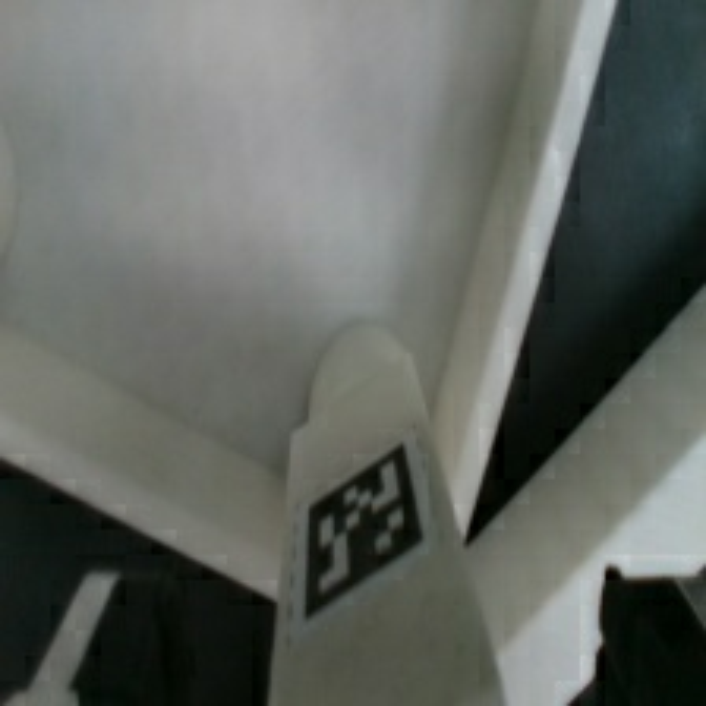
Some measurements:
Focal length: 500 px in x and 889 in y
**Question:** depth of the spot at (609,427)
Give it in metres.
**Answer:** 0.145 m

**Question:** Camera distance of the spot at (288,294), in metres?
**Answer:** 0.140 m

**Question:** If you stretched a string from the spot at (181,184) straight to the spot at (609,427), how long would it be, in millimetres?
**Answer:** 127 mm

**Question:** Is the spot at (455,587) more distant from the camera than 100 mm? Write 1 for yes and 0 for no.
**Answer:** 0

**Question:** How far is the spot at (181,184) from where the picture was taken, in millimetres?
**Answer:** 133 mm

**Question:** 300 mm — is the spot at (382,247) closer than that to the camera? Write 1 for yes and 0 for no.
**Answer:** 1

